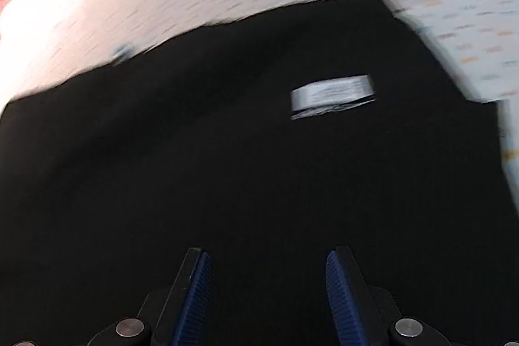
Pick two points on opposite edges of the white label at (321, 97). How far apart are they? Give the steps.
Real span ~ 5.6 cm
Endpoints: (291, 103), (373, 87)
Span in the image = sqrt((373 - 291)**2 + (103 - 87)**2) = 84 px
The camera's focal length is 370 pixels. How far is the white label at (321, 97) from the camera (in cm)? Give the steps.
Depth = focal length * real span / span in the image = 370 * 5.6 / 84 = 24.7 cm
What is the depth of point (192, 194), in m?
0.229
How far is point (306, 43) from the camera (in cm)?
27.8
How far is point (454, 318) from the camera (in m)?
0.136
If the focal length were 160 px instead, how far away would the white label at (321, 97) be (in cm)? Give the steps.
Depth = focal length * real span / span in the image = 160 * 5.6 / 84 = 10.7 cm
